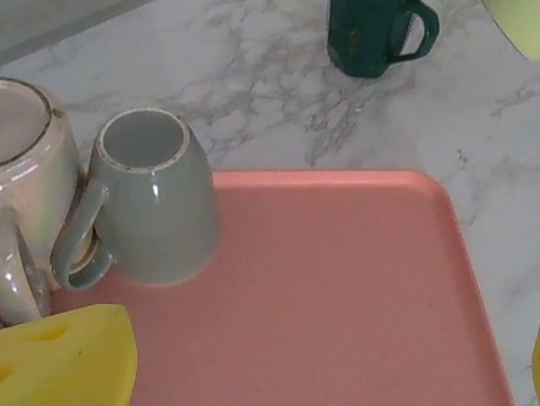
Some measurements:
> Seen from the camera, does reaching the grey mug from its left put the hand between the handle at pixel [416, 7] and the grey mug?
a) yes b) no
b
> Which way should the handle slide to reach the farther side edge of the photo, left or right?
a) left b) right
a
> Reading the camera's view from left to right, is the gripper reached after the grey mug?
a) no b) yes
b
